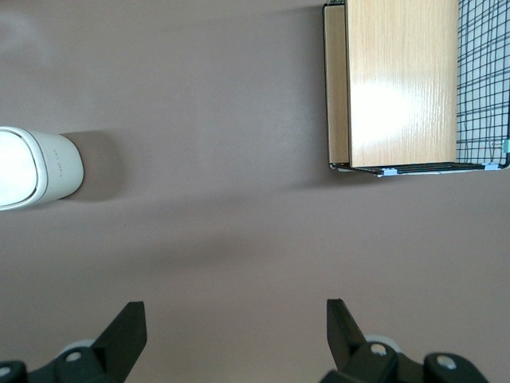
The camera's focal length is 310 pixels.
1. what's the side-to-side gap from the fingers to the box near (398, 84)
I need it in centimeters. Format: JSON Use signs: + is right.
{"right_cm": 21.2}
2. Question for the scene: gripper goes 20 centimetres ahead in its facing direction — is the box near (398, 84) still beyond it? Format: JSON
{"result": true}
